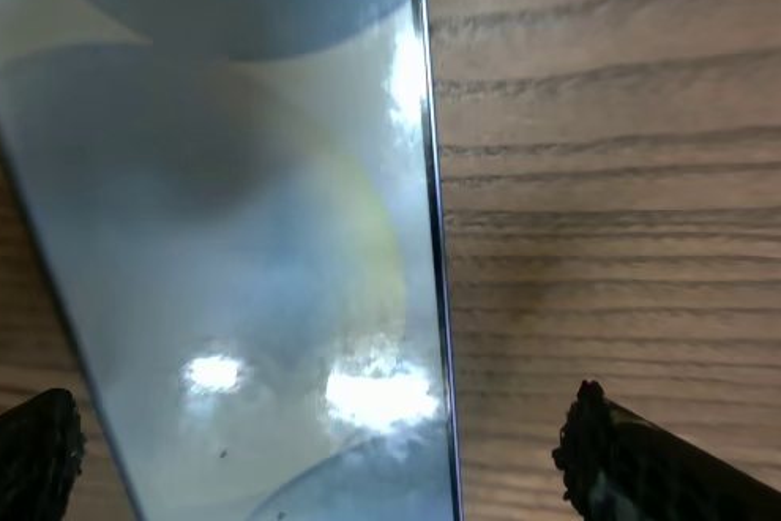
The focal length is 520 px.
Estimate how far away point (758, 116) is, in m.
0.100
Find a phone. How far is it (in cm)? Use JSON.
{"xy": [205, 89], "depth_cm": 8.7}
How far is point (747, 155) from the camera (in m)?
0.103
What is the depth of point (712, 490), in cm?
6.4
